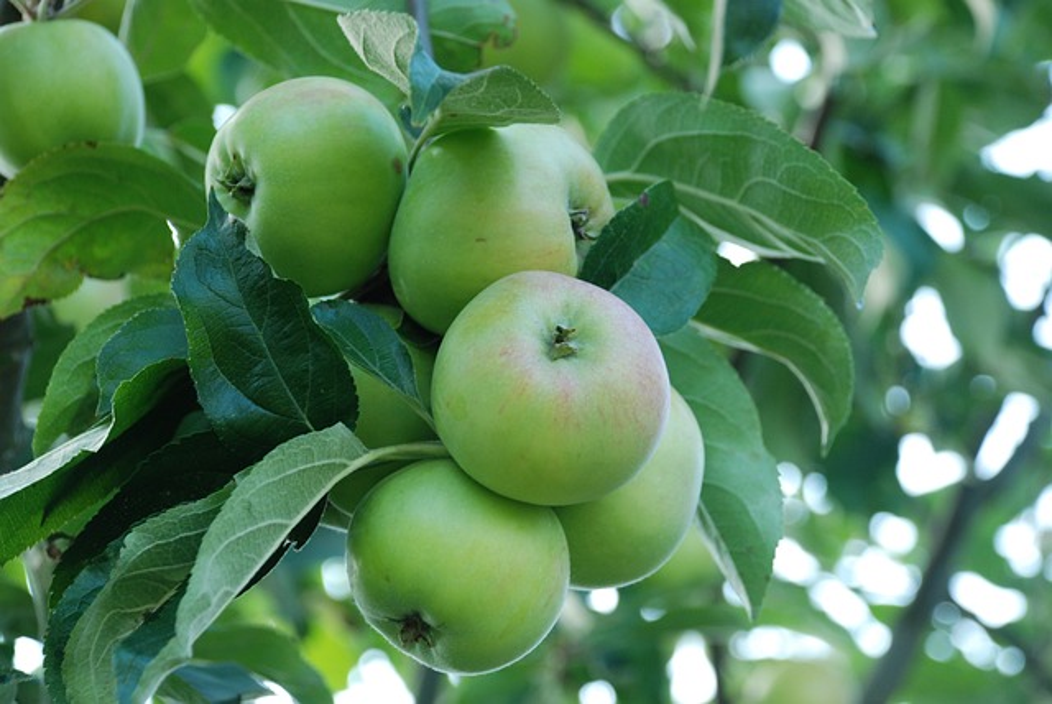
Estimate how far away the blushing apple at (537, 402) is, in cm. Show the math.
Edge pixels: (431, 387), (671, 387)
Actual size ≈ 6.8 cm
Size in pixels = 671 − 431 = 240 px
Focal length ≈ 3250 px
Distance from the camera = focal length × actual size / size in pixels = 3250 × 6.8 / 240 = 92.1 cm
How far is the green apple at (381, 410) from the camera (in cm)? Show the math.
Edge pixels: (381, 305), (350, 516)
Actual size ≈ 6.3 cm
Size in pixels = √((381 − 350)² + (516 − 305)²) = 213 px
Distance from the camera = focal length × actual size / size in pixels = 3250 × 6.3 / 213 = 96.1 cm
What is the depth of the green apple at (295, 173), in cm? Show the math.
Edge pixels: (306, 76), (307, 297)
Actual size ≈ 6.6 cm
Size in pixels = √((307 − 306)² + (297 − 76)²) = 221 px
Distance from the camera = focal length × actual size / size in pixels = 3250 × 6.6 / 221 = 97.1 cm
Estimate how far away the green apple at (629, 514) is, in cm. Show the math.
Edge pixels: (704, 441), (570, 584)
Actual size ≈ 5.8 cm
Size in pixels = √((704 − 570)² + (584 − 441)²) = 196 px
Distance from the camera = focal length × actual size / size in pixels = 3250 × 5.8 / 196 = 96.2 cm
